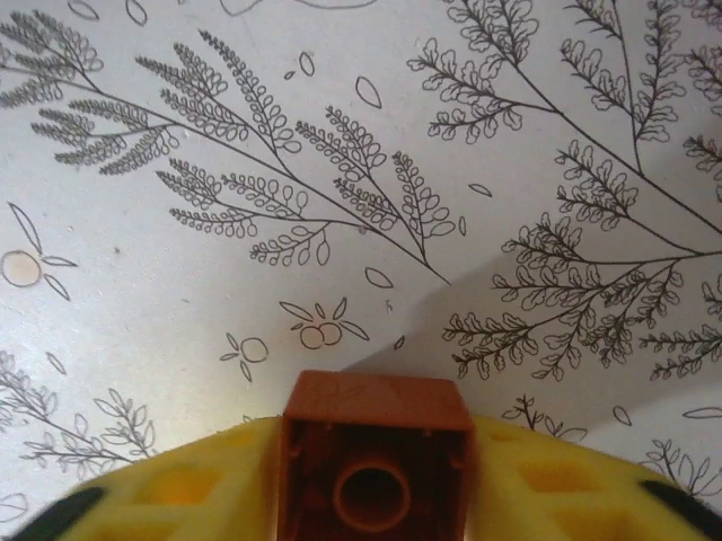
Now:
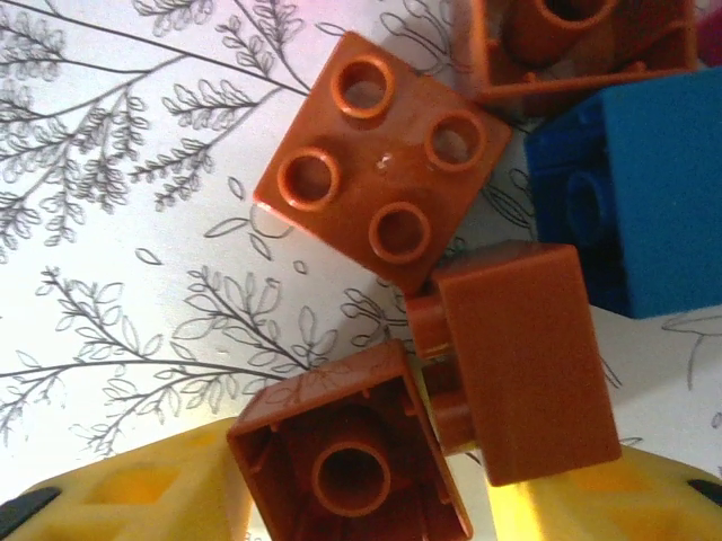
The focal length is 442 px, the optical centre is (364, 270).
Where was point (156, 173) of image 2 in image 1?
[665, 346]
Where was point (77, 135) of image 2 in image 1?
[608, 289]
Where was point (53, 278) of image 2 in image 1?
[526, 407]
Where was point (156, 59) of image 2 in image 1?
[713, 245]
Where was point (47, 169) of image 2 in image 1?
[566, 309]
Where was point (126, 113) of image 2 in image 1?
[663, 284]
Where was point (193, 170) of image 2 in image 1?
[699, 355]
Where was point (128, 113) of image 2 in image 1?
[664, 284]
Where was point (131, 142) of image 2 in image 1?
[655, 311]
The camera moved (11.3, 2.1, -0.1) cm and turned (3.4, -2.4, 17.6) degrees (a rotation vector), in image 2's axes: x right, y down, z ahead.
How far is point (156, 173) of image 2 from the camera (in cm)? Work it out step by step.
In image 1: (665, 346)
Lens distortion: small
With the camera's turn undone = (665, 346) rotated by (-3.4, 2.4, -17.6) degrees = (708, 274)
Parallax in x = 708 - 156 = 552 px
Pixels from centre = 708 - 364 = 344 px
Depth = (focal length · move right - pixels from centre · move ahead) / parallax = (442 · 11.3 - 344 · (-0.1)) / 552 = (4994.6 - (-34.4)) / 552 = 5029 / 552 = 9.1 cm
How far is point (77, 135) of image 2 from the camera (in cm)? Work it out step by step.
In image 1: (608, 289)
Lens distortion: small
With the camera's turn undone = (608, 289) rotated by (-3.4, 2.4, -17.6) degrees = (630, 236)
Parallax in x = 630 - 77 = 553 px
Pixels from centre = 630 - 364 = 266 px
Depth = (focal length · move right - pixels from centre · move ahead) / parallax = (442 · 11.3 - 266 · (-0.1)) / 553 = (4994.6 - (-26.6)) / 553 = 5021.2 / 553 = 9.1 cm
